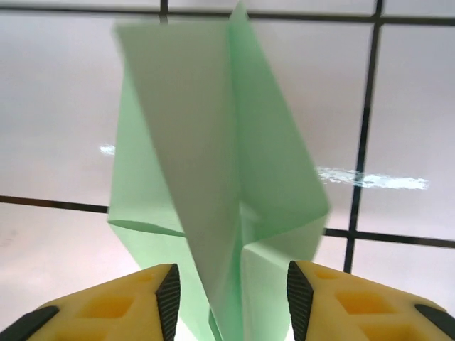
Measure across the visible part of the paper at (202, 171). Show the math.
True size ≈ 10.2 cm
Edges: (114, 171), (316, 171)
Size in pixels = 316 − 114 = 202 px
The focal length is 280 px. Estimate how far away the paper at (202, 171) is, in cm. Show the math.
Depth = focal length × true size ÷ size in pixels = 280 × 10.2 ÷ 202 = 14.1 cm
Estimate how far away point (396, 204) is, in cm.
13.3
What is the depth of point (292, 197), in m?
0.136
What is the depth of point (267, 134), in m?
0.135
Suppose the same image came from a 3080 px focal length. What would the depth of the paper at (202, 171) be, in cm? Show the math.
Depth = focal length × true size ÷ size in pixels = 3080 × 10.2 ÷ 202 = 155.5 cm
